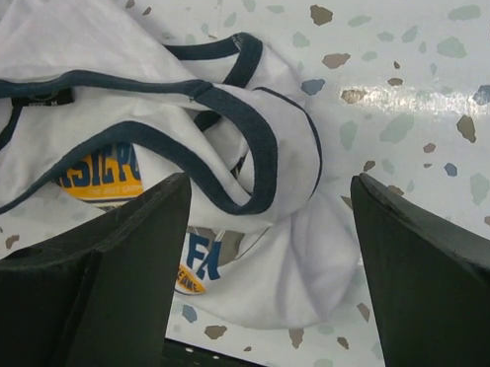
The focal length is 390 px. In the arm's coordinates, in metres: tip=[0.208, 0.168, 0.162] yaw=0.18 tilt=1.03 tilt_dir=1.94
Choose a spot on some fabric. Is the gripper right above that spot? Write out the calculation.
Fabric: at (237, 120)
Spot straight below the gripper: (313, 183)
Error right in the image ≈ -0.033 m
Error up in the image ≈ 0.032 m
Image right, in the arm's axes = (cos(yaw), sin(yaw)) = (cos(0.18), sin(0.18)) = (0.984, 0.179)
Image up, in the arm's axes = (-sin(yaw), cos(yaw)) = (-0.179, 0.984)
Move = error right · image right + error up · image up = -0.033 · (0.984, 0.179) + 0.032 · (-0.179, 0.984) = (-0.038, 0.026) m
Target = tip + move = (0.208, 0.168) + (-0.038, 0.026) = (0.170, 0.194) m
Length of the move = √((-0.038)² + 0.026²) = 0.046 m
Lined up (within 0.02 m)? 0.046 ≥ 0.02, so no
